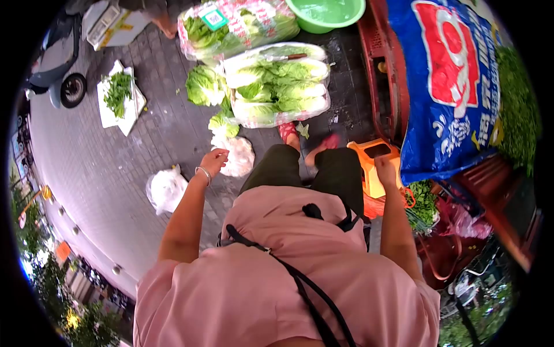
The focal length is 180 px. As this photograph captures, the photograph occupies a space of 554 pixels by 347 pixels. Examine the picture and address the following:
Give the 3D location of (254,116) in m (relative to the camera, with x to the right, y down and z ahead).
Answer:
(-0.109, -0.265, 0.772)

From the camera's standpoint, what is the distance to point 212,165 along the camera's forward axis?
45.5 cm

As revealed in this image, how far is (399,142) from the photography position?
0.714 m

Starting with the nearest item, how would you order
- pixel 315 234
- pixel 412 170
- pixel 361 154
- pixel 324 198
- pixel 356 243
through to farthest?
pixel 315 234 → pixel 356 243 → pixel 324 198 → pixel 412 170 → pixel 361 154

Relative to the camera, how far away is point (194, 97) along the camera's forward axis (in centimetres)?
88.3

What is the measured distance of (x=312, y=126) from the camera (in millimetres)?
1024

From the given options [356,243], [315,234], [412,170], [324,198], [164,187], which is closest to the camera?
[315,234]

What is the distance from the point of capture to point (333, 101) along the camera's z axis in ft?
3.052

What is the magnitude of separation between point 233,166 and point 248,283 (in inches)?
38.73

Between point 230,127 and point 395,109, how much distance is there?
2.997ft

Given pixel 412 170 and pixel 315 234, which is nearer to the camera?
pixel 315 234

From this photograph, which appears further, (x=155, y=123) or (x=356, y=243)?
(x=155, y=123)

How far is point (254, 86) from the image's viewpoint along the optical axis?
2.475ft

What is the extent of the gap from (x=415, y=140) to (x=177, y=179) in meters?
1.451

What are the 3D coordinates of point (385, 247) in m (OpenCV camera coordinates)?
(0.248, 0.166, 0.332)

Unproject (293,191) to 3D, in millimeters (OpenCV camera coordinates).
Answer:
(33, 33, 379)

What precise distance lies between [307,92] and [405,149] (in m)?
0.519

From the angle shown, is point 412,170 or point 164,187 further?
point 164,187

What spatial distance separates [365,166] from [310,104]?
1.427 feet

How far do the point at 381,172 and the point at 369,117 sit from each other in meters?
0.672

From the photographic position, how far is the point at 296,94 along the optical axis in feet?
2.553

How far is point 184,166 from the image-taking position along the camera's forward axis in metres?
1.162

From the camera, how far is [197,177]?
42.3 cm
